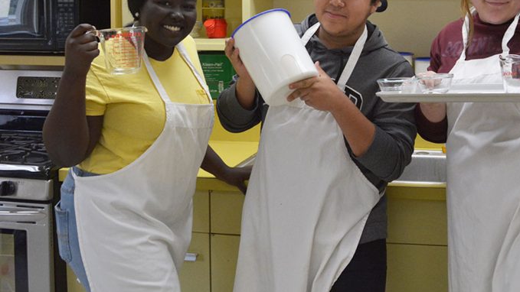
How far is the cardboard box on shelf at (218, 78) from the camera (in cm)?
324.8
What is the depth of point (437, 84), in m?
1.84
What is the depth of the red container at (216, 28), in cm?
317.8
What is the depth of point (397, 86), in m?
1.85
